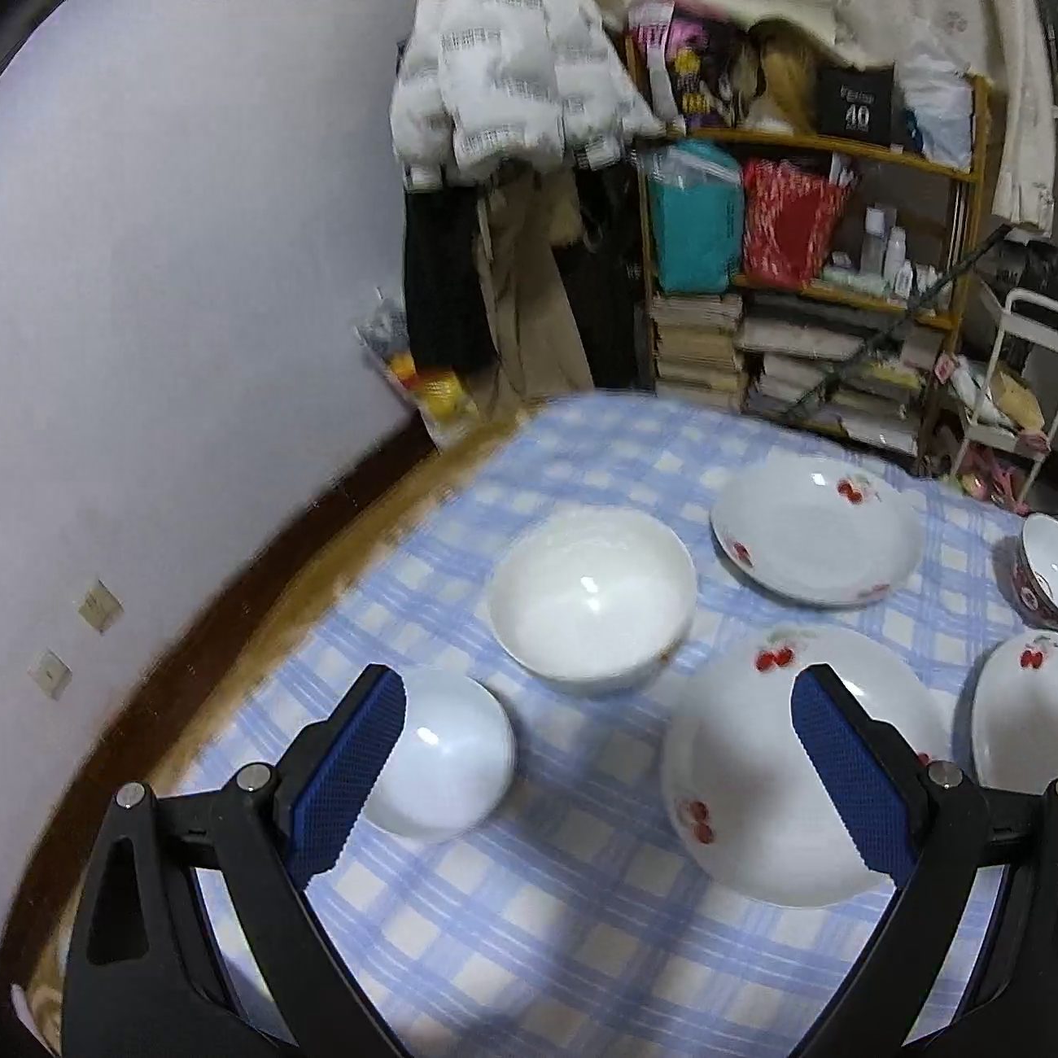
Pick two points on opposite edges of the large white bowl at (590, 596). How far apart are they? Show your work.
Real size ≈ 13.8 cm
Opposite edges: (524, 666), (663, 524)
Size in the image = √((663 - 524)² + (666 - 524)²) = 199 px
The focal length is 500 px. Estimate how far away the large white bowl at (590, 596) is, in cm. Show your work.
Distance = focal length × real size / size in the image = 500 × 13.8 / 199 = 34.7 cm
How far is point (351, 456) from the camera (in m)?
1.17
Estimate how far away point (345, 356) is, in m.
1.04
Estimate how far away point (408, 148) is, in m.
0.63
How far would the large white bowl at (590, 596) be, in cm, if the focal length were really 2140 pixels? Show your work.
Distance = focal length × real size / size in the image = 2140 × 13.8 / 199 = 148.4 cm
